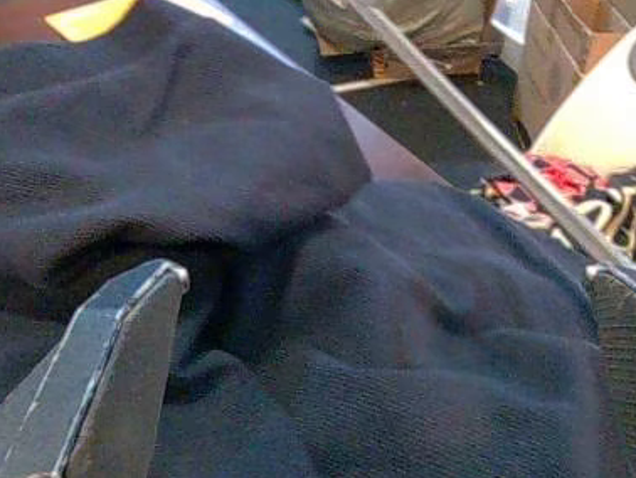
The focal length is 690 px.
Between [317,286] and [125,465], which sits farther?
[317,286]

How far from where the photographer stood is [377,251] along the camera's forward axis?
23.8 cm

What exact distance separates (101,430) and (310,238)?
16.2 centimetres

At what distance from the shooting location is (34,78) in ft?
0.766

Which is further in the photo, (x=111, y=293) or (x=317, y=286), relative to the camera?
(x=317, y=286)

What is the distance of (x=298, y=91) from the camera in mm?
255

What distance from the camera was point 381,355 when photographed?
19.9cm

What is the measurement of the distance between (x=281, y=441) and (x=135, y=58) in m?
0.158

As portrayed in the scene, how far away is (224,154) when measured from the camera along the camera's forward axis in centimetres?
23.0

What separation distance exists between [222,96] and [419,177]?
0.197 metres

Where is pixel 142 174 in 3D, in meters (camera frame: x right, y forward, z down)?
(-0.056, 0.218, -0.021)

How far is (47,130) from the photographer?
0.718 ft

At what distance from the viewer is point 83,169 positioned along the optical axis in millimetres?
211

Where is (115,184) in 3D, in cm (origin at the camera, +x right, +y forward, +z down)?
(-6.2, 21.0, -1.7)

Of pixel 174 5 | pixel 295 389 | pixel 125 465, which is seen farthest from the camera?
pixel 174 5

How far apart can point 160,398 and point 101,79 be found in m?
0.165

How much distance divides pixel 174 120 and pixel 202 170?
0.031m

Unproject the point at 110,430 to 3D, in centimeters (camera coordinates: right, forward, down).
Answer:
(-2.4, 7.9, 2.2)

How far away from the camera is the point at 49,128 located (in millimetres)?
219

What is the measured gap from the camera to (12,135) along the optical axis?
212mm

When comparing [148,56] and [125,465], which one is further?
[148,56]

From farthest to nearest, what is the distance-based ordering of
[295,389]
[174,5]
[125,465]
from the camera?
[174,5] > [295,389] > [125,465]

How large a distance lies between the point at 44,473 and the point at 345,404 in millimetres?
121
